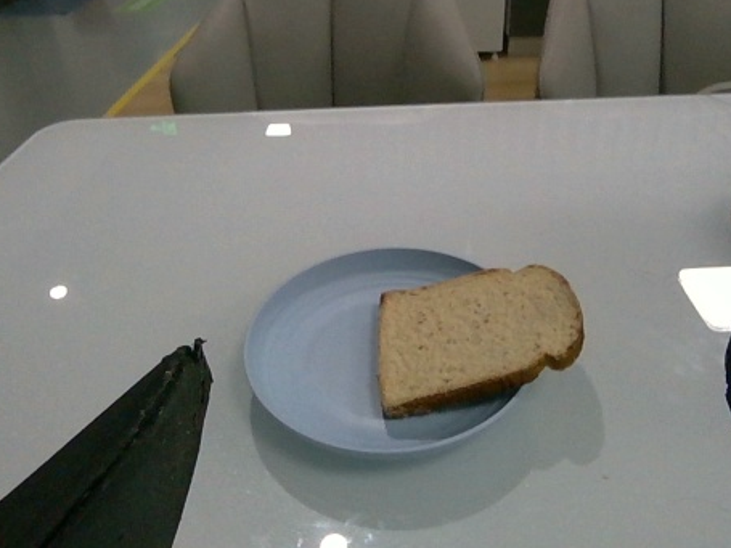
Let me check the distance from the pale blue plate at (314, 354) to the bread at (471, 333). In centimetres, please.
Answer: 11.3
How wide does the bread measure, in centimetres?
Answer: 13.6
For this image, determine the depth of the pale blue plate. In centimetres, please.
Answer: 45.0
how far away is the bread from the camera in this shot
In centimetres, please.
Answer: 42.0
